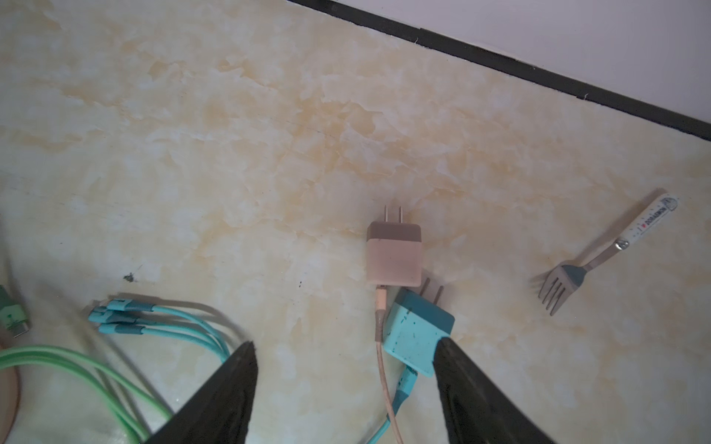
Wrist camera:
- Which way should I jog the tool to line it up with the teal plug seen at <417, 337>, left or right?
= right
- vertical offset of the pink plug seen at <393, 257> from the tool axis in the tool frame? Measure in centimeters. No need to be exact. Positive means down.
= 3
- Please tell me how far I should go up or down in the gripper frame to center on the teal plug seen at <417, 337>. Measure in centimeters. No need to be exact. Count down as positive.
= 7
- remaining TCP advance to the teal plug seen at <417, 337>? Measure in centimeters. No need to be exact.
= 6
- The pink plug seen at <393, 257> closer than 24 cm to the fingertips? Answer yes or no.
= Yes
